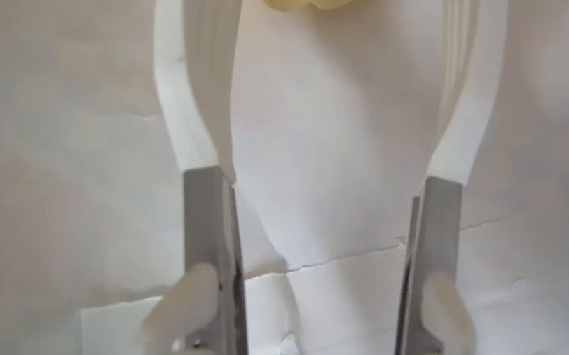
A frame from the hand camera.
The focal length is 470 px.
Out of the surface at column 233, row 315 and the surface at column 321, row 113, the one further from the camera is the surface at column 321, row 113.
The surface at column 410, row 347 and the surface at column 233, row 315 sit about 29 mm from each other.
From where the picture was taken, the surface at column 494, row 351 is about 226 mm away.
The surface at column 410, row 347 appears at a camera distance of 76 mm.
